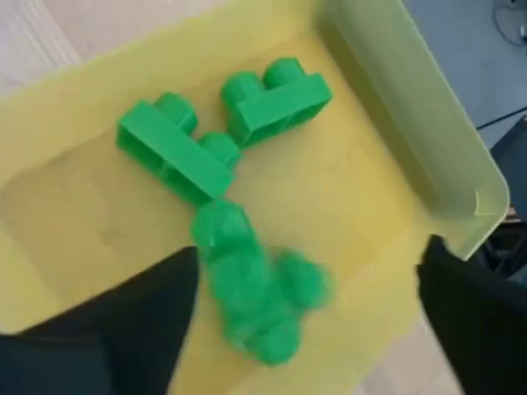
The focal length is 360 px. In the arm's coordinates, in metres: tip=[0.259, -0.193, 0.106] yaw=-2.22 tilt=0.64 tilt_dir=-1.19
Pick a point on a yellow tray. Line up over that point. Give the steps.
Yellow tray: pixel (47, 217)
Spot straight below the gripper: (244, 261)
Error right in the picture ≈ -0.091 m
Error up in the picture ≈ 0.021 m
Picture right, in the arm's axes = (cos(yaw), sin(yaw)) = (cos(-2.22), sin(-2.22)) = (-0.605, -0.797)
Picture up, in the arm's axes = (-sin(yaw), cos(yaw)) = (0.797, -0.605)
Move = error right * picture right + error up * picture up = -0.091 * (-0.605, -0.797) + 0.021 * (0.797, -0.605) = (0.072, 0.060) m
New position = tip + move = (0.259, -0.193) + (0.072, 0.060) = (0.331, -0.133) m
Distance to move = sqrt(0.072^2 + 0.060^2) = 0.094 m
Already lined up (within 0.02 m)? 0.094 >= 0.02, so no
